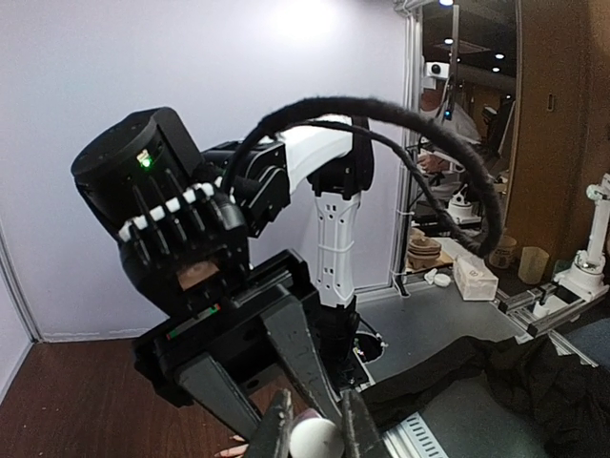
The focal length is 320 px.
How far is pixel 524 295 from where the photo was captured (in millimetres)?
746

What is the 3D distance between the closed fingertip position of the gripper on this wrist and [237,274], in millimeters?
54

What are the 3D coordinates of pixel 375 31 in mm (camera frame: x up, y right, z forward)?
(462, 137, 608)

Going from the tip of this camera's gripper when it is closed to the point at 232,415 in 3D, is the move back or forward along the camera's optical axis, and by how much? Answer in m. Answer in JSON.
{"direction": "forward", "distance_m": 0.023}

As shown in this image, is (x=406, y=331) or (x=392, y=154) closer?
(x=406, y=331)

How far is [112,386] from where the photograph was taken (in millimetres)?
507

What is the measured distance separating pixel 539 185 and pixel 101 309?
9.878 ft

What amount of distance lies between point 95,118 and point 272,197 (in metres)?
0.540

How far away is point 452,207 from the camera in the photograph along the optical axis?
1.335 meters

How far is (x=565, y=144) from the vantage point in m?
1.950

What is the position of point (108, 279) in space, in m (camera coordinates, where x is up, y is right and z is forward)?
(-0.094, -0.479, 0.641)

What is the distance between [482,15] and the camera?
2617 mm

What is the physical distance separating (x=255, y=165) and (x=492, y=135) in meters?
3.645

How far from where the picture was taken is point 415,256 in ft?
3.015

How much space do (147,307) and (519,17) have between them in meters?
3.429

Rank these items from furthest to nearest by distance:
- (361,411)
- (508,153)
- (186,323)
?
(508,153) → (186,323) → (361,411)

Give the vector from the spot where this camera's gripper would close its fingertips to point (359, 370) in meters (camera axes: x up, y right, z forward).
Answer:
(-0.199, 0.087, 0.484)

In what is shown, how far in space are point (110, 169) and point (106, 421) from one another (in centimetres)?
53.7

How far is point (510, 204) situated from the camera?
262.9 centimetres

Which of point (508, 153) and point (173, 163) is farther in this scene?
point (508, 153)

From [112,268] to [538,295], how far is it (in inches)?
43.30

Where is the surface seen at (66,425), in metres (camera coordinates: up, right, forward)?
(-0.341, -0.454, 0.399)

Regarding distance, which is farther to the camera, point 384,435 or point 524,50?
point 524,50

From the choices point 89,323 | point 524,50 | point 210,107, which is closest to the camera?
point 210,107

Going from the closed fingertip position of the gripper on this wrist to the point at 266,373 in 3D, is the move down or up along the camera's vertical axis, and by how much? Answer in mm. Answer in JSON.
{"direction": "down", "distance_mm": 23}

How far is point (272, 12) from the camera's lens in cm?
54.4

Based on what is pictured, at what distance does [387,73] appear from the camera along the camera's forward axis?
25.67 inches
